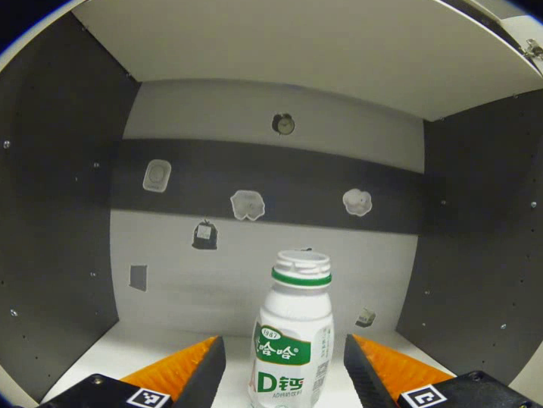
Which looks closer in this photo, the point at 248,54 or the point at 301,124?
the point at 248,54

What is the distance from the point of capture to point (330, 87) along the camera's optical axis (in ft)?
1.07

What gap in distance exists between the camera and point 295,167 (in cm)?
34.5

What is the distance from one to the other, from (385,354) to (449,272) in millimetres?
257

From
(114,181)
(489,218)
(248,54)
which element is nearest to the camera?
(489,218)

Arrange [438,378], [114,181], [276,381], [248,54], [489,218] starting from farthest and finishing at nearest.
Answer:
[114,181] > [248,54] > [489,218] > [276,381] > [438,378]

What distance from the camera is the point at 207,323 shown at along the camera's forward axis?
333mm

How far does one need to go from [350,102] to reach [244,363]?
475 mm

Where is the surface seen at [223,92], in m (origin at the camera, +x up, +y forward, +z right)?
(0.198, 0.335, -0.076)

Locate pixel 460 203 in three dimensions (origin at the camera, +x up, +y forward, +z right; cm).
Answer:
(0.9, 26.9, 26.7)

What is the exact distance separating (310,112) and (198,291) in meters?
0.35

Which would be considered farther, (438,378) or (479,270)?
(479,270)

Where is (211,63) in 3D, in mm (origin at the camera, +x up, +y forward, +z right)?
(229, 283, -87)

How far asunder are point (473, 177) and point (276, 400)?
0.37 m

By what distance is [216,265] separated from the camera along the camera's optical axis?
0.34 metres

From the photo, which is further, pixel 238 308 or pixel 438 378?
pixel 238 308

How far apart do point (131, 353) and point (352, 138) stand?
0.49 meters

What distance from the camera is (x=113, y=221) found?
31.7 cm

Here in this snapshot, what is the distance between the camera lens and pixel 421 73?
0.22 metres

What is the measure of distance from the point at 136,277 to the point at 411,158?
503mm

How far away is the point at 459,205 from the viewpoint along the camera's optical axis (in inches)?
10.67

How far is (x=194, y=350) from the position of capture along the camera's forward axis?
112mm

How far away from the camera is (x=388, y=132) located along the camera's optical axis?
357 millimetres
